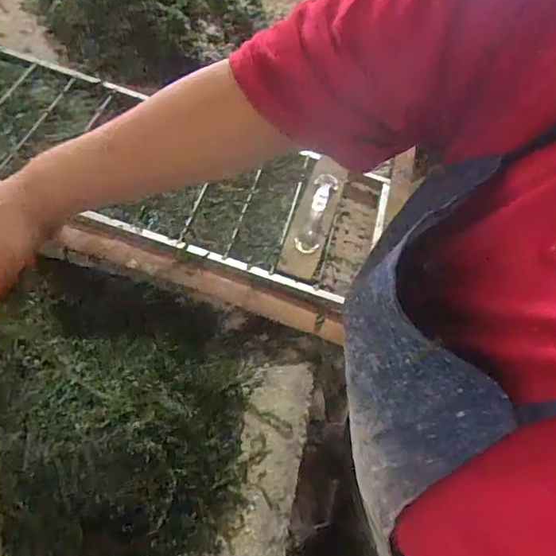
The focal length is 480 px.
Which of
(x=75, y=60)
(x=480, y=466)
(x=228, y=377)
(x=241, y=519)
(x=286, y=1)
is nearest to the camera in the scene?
(x=480, y=466)

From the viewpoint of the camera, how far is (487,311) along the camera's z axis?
248 mm

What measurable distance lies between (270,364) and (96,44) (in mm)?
576

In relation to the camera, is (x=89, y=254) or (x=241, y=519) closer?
(x=241, y=519)

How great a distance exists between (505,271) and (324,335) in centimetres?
38.4

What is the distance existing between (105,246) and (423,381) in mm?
452

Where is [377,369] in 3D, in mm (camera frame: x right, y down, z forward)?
(67, 62, 322)

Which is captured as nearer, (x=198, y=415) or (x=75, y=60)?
(x=198, y=415)

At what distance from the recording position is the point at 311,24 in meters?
0.315

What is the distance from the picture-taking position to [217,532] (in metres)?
0.496

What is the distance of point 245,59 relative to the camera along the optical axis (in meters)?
0.336

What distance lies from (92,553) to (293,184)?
514 mm

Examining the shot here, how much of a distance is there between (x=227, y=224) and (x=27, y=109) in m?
0.339

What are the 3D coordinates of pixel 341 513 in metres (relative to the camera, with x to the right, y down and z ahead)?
(0.155, 0.574, 1.154)

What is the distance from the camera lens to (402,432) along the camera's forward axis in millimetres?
290

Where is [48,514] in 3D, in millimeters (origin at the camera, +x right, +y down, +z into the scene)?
(-201, 207, 416)

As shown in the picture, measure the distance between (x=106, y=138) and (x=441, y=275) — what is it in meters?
0.250

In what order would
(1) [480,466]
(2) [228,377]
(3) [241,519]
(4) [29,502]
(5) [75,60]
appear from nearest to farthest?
(1) [480,466]
(4) [29,502]
(3) [241,519]
(2) [228,377]
(5) [75,60]

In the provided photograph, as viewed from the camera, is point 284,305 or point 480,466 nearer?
point 480,466

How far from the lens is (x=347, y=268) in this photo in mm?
668

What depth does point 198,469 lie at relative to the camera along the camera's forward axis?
0.512 metres

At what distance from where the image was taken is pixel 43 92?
70.7cm

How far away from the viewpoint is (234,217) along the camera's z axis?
65.7 cm
